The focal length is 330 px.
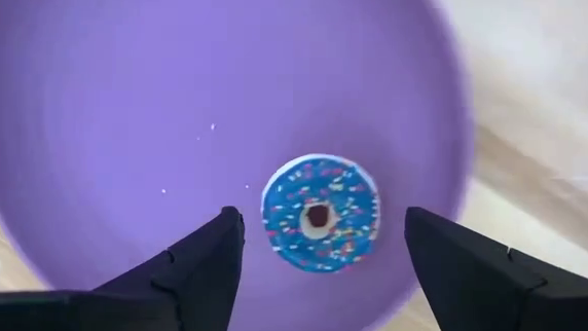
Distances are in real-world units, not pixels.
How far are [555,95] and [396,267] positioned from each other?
0.287ft

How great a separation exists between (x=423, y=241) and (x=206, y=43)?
0.355ft

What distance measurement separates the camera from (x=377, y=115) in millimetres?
127

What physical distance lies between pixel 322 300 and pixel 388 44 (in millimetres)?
105

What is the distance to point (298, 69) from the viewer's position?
130 millimetres

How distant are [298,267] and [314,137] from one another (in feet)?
0.183

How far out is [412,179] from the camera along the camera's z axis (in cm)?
12.4

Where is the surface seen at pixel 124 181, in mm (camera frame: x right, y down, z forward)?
(-78, 7, 154)

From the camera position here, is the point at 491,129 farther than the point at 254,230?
No

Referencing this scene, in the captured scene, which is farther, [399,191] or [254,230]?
[254,230]

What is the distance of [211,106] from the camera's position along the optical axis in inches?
5.52

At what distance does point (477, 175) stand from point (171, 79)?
0.431 ft

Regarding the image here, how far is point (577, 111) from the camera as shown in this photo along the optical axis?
12.1 cm

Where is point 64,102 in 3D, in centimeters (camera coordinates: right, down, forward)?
(-10.0, -2.8, 14.5)

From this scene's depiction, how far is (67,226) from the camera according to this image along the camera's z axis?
147mm

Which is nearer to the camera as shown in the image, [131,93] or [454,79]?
[454,79]

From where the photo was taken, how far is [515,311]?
6.1 centimetres

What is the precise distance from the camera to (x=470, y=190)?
0.440 feet

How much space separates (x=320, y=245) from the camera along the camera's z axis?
13.7 centimetres

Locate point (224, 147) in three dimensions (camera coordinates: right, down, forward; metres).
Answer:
(-0.030, -0.008, 0.144)

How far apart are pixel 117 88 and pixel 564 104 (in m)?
0.178
